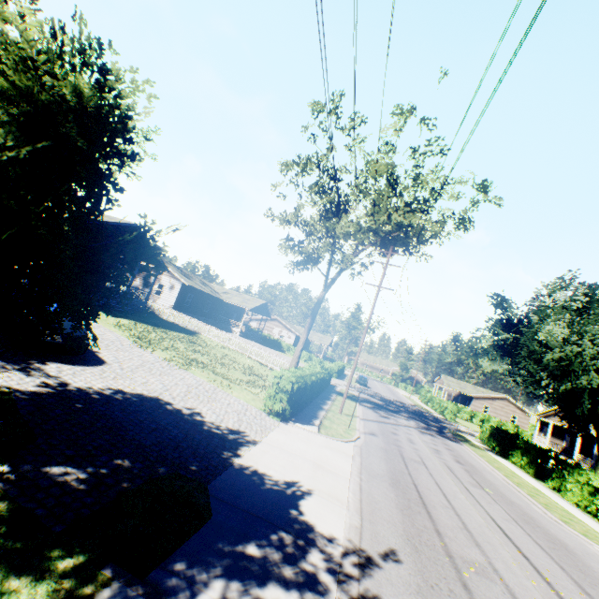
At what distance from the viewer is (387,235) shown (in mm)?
28906

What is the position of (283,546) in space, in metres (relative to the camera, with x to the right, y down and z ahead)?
(-0.31, 4.64, 5.63)

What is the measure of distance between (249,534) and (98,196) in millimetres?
6244

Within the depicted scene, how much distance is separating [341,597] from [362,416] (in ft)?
59.6

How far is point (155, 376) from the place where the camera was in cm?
1229

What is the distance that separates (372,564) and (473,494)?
30.9ft

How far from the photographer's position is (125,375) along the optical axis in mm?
11016

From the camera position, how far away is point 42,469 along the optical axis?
5.27 m

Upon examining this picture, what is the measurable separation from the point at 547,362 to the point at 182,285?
3490 centimetres

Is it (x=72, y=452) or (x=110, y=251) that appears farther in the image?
(x=72, y=452)

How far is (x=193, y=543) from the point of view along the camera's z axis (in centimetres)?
500

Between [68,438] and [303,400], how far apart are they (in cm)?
1152

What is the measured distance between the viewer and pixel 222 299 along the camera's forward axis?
145 feet

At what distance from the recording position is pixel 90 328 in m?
4.92

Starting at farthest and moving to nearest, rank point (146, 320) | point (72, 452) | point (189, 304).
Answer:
point (189, 304) → point (146, 320) → point (72, 452)

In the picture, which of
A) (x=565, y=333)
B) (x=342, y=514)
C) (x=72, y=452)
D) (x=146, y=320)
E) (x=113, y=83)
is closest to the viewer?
(x=113, y=83)

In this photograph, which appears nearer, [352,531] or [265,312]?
[352,531]

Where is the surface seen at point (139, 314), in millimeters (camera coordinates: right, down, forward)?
(-13129, 1271, 24641)

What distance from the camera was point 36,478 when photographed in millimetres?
5020

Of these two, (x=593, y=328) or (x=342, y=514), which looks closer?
(x=342, y=514)

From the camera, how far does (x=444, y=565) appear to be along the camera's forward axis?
6.87 metres

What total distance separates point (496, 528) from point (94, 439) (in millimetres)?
12542

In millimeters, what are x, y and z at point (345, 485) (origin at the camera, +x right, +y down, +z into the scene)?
(1436, 5757, 9281)
